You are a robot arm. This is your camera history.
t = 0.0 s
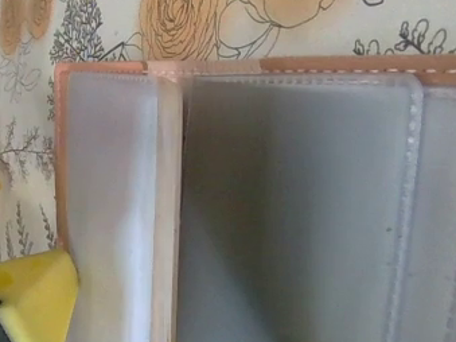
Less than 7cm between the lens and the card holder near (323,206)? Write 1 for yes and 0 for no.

0

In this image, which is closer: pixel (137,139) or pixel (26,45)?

pixel (137,139)

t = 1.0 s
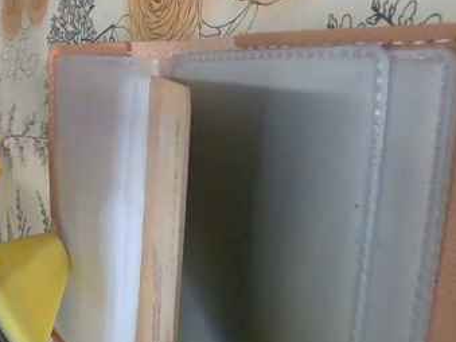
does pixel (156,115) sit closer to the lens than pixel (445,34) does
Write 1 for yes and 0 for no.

0

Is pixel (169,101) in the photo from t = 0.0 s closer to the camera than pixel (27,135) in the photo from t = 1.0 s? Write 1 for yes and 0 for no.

1

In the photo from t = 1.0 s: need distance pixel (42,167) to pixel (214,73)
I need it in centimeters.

12.3cm

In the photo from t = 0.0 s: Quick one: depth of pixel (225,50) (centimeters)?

12.2cm

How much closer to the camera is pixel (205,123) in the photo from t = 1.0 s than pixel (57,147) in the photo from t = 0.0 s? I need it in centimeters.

6.8cm

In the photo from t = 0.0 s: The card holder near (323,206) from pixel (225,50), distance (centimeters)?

4.6cm

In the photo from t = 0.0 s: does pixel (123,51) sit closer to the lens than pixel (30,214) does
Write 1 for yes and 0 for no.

1

